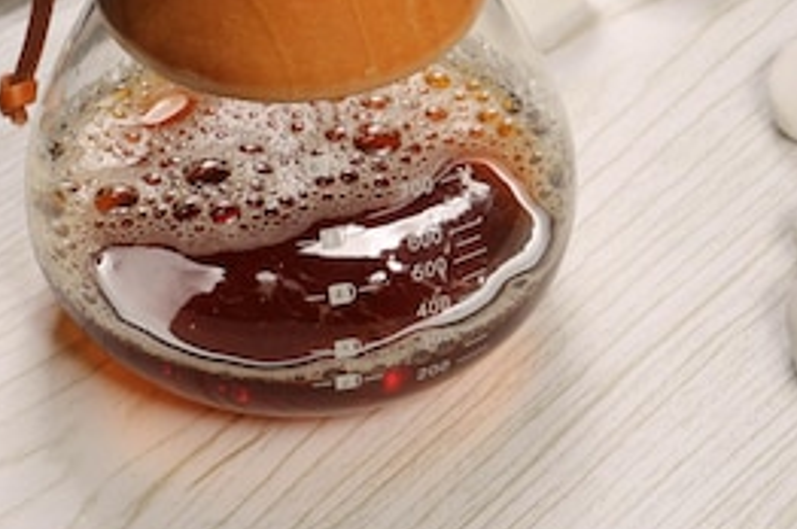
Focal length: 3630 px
Q1. How far off is the dark brown liquid located at (305,235) from whoever took this picture in meters? Round it. Digits only.
A1. 0.74

Q2. Which one is more in the foreground, the spot at pixel (333,369) or the spot at pixel (789,25)?
A2. spot at pixel (333,369)

Q3. Give me the depth of the spot at pixel (83,284). (in meters) Round it. Digits only.
A3. 0.75

Q4. How far off is the spot at pixel (433,375) from whoever took this picture in meters? Round it. Digits only.
A4. 0.75

